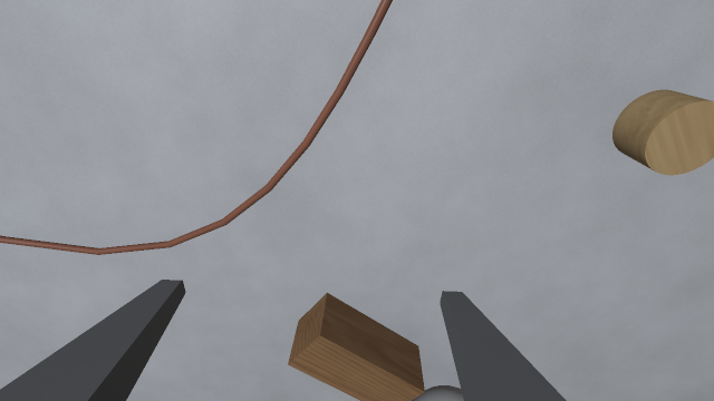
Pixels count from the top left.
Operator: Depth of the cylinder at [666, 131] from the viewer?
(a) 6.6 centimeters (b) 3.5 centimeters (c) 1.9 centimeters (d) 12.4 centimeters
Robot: d
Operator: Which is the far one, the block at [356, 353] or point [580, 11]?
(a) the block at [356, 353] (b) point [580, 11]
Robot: a
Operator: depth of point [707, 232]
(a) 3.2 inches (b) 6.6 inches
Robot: b
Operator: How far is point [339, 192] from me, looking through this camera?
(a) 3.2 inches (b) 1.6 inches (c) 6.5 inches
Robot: c
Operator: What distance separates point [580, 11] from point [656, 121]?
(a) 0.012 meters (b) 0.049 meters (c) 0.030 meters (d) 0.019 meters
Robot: b
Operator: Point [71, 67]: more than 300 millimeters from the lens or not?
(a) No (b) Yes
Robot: a
